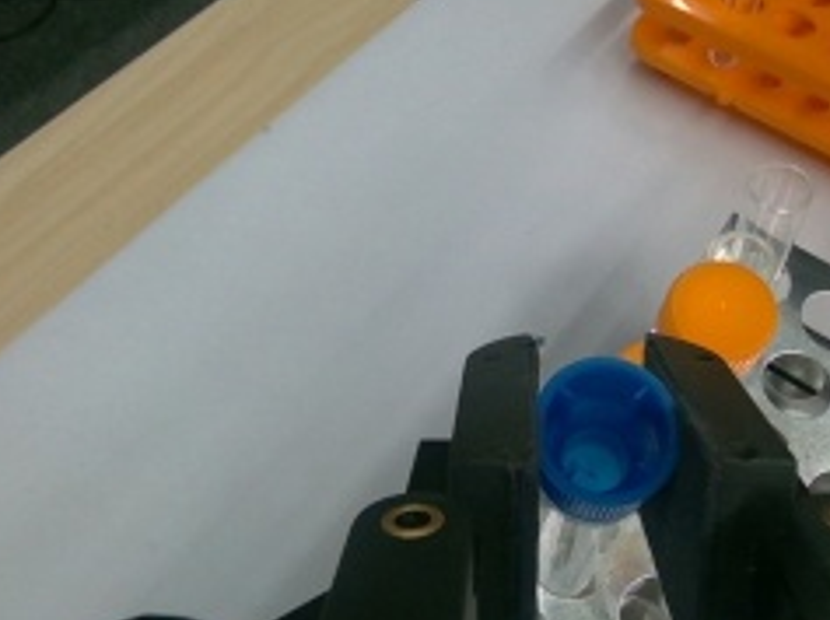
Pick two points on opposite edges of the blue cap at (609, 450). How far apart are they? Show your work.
Actual size ≈ 1.9 cm
Edges: (609, 359), (609, 520)
Size in pixels = 520 - 359 = 161 px
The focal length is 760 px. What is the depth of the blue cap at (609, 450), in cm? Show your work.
Depth = focal length × actual size / size in pixels = 760 × 1.9 / 161 = 9.0 cm
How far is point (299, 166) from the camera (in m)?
0.313
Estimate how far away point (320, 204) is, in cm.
30.4
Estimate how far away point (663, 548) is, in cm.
9.1
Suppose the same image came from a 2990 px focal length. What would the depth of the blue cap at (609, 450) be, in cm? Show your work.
Depth = focal length × actual size / size in pixels = 2990 × 1.9 / 161 = 35.3 cm
